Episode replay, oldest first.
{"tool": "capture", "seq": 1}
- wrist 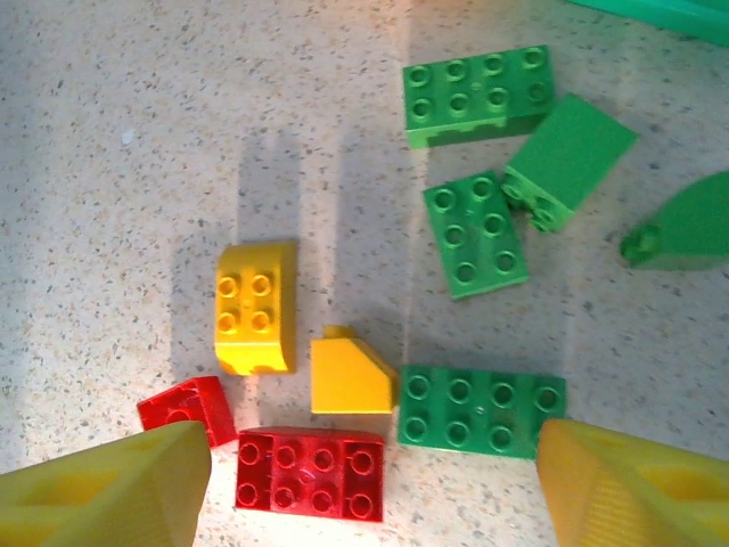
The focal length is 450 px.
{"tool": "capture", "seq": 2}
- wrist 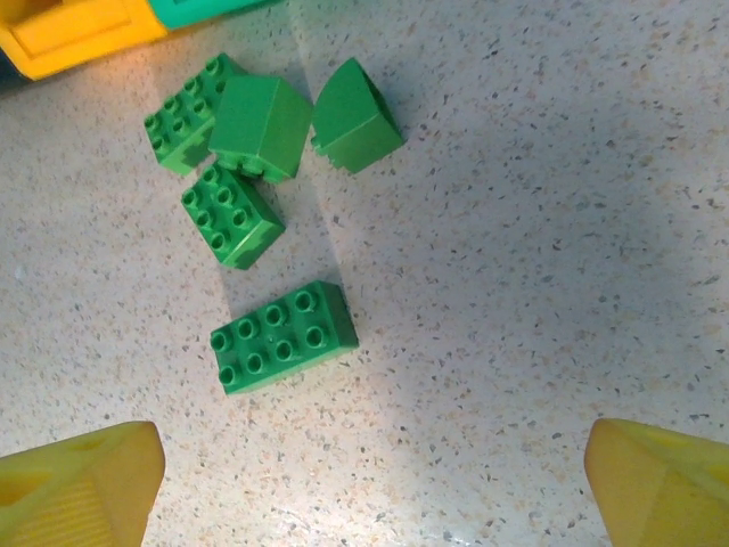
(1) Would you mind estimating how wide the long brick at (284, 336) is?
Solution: ~3.2 cm
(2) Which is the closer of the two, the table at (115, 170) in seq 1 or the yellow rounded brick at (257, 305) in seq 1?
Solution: the yellow rounded brick
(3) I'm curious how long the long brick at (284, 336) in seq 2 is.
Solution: ~6.6 cm
